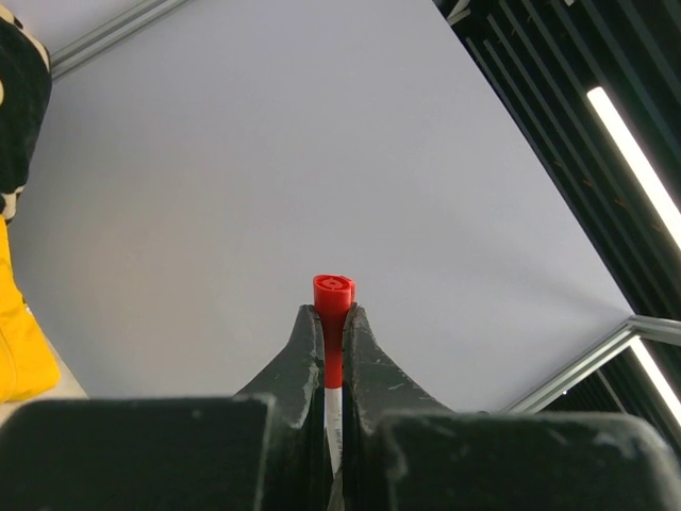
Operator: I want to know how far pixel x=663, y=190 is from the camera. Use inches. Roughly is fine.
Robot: 84 in
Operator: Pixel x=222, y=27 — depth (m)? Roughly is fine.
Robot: 0.86 m
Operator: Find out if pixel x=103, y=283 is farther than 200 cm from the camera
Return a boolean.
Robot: False
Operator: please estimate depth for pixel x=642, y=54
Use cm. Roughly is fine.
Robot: 205 cm
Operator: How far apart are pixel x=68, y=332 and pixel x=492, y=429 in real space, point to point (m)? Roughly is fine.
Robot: 0.96 m
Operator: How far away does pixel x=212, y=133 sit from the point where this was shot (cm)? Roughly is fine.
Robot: 86 cm
